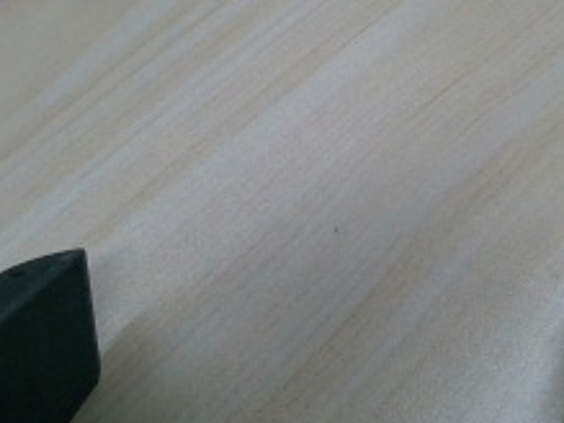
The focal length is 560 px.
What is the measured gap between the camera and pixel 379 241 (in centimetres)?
10.9

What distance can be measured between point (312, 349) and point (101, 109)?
7.2 centimetres

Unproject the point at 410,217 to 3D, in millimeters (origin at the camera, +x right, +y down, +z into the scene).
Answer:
(26, 1, 111)

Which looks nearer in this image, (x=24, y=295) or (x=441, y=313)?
(x=24, y=295)

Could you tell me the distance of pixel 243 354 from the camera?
0.100 m

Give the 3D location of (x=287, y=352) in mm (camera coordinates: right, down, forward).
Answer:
(1, 25, 100)

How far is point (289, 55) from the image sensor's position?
0.439 ft

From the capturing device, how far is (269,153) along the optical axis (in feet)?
0.396

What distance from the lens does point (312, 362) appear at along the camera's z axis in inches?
3.87

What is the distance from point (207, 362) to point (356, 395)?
0.027m

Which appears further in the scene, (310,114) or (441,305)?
(310,114)

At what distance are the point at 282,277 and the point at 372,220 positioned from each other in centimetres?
2.1

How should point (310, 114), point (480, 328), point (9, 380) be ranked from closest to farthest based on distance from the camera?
point (9, 380), point (480, 328), point (310, 114)

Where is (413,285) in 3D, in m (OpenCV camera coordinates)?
(0.025, 0.014, 0.104)

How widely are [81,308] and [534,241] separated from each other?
0.272 feet

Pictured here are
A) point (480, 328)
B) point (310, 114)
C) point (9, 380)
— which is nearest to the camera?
point (9, 380)

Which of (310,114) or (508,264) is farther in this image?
(310,114)

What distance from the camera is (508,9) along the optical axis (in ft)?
0.451

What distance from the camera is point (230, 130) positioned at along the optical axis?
4.89 inches

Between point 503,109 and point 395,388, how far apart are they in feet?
0.220

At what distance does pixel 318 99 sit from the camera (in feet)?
0.416

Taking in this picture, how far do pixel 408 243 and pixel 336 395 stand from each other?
0.033m

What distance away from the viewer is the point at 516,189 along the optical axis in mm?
113
